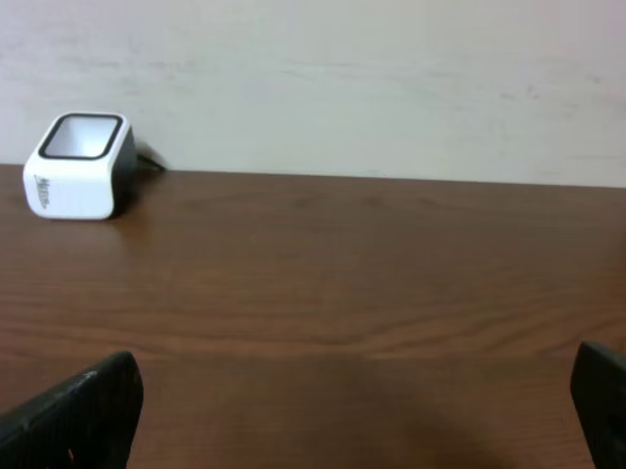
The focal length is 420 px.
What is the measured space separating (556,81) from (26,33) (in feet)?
2.16

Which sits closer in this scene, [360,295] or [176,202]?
[360,295]

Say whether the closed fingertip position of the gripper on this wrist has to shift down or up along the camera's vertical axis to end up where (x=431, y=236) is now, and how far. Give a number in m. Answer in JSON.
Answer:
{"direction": "up", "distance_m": 0.032}

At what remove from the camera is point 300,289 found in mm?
388

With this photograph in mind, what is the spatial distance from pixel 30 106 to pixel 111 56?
0.13m

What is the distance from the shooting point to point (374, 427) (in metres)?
0.27

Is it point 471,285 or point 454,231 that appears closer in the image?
point 471,285

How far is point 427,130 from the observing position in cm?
56.9

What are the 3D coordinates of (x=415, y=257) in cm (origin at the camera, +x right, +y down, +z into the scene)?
(10.8, 2.4, 43.7)

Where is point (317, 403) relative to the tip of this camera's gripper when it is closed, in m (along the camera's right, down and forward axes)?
(-0.004, 0.079, 0.189)

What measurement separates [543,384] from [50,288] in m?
0.41

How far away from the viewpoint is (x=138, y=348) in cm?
32.4

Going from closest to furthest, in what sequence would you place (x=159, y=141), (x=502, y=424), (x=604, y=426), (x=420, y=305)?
1. (x=604, y=426)
2. (x=502, y=424)
3. (x=420, y=305)
4. (x=159, y=141)

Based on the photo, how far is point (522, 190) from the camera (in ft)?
1.94

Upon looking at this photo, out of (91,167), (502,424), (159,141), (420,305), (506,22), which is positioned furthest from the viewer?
(159,141)

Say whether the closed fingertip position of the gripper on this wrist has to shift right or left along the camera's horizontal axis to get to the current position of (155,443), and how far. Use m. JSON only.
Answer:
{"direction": "left", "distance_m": 0.101}

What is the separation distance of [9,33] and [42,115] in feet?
0.31

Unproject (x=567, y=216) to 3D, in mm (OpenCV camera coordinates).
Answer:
(336, -23, 528)

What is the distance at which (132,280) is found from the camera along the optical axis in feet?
1.29

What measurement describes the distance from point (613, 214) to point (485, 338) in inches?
13.89

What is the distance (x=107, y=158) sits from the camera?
0.46 metres

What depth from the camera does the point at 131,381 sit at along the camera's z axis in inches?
3.66

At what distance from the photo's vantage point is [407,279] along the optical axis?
1.329 feet

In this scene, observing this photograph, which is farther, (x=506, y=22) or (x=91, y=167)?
(x=506, y=22)

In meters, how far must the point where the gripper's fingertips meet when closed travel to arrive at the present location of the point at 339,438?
0.19

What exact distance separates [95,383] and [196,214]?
1.426 feet

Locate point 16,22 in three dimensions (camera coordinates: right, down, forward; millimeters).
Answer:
(-343, -246, 517)
